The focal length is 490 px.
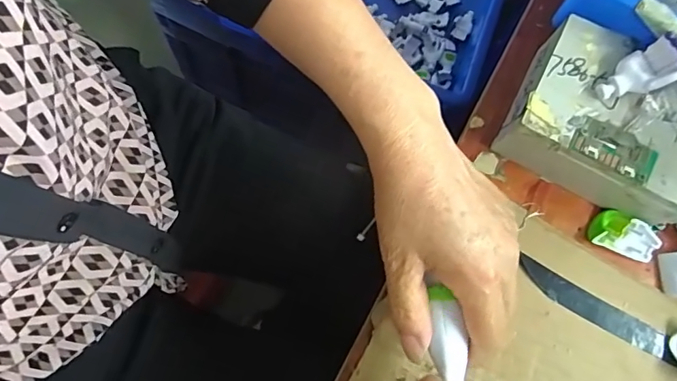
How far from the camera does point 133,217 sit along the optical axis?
1.111 ft

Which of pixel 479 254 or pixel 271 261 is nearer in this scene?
pixel 479 254

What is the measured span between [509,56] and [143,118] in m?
0.29

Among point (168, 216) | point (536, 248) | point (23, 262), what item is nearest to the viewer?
point (23, 262)

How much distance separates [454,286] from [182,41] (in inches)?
32.49

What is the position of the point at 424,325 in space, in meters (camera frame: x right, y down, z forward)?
(0.046, 0.072, 0.262)

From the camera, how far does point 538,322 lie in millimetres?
328

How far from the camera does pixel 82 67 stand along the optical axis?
0.28 meters

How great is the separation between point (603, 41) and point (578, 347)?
204 mm

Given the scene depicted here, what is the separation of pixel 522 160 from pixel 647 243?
0.10 meters

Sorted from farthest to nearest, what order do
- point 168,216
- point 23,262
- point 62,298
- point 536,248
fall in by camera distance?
1. point 168,216
2. point 536,248
3. point 62,298
4. point 23,262

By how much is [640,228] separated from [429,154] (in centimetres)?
18.7

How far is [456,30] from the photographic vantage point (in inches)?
28.45

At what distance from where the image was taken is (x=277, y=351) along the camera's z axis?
0.44 m

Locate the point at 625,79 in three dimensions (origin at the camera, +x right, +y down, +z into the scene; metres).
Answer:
(0.181, -0.070, 0.313)

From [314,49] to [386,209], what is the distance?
0.09m

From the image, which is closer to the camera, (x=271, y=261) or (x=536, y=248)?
(x=536, y=248)

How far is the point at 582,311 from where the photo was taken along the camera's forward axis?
1.089ft

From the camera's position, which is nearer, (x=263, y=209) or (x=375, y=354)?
(x=375, y=354)

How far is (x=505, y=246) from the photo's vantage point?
0.838 ft

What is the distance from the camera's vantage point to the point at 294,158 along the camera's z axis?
45.2cm

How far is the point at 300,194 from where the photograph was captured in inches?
18.34

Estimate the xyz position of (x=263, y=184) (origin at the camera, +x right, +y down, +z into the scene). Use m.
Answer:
(-0.071, -0.006, 0.463)
